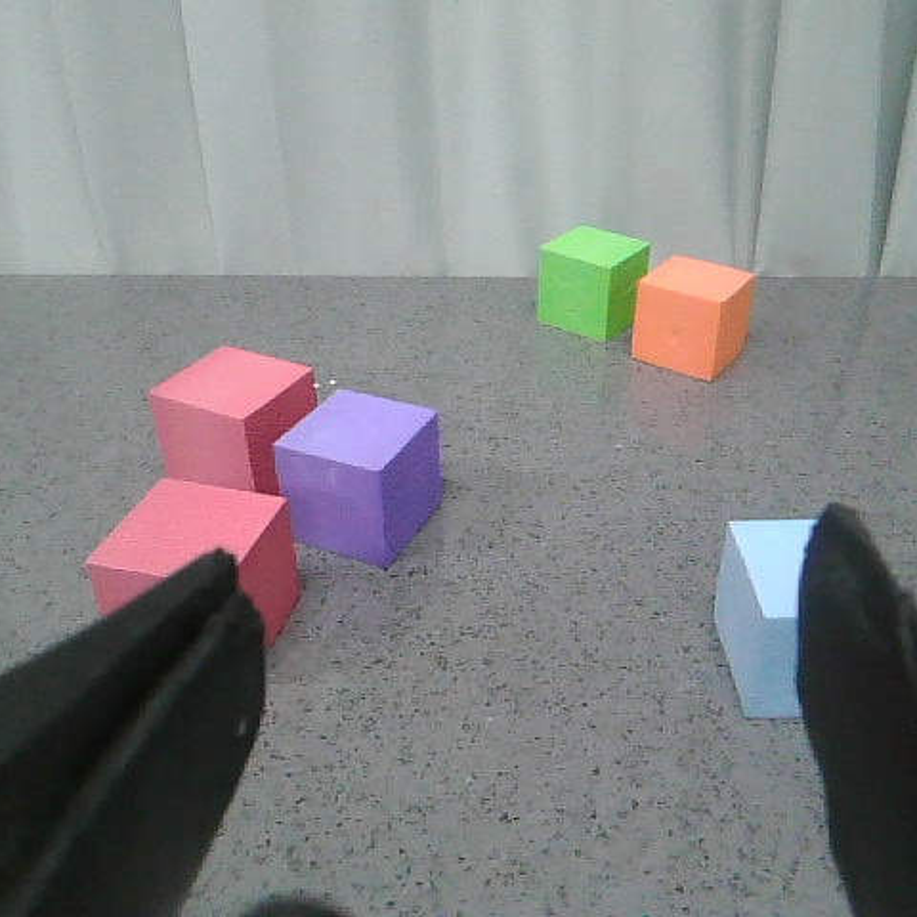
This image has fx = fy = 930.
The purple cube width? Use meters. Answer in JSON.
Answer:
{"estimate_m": 0.091}
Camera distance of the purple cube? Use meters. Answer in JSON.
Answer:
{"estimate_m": 0.445}
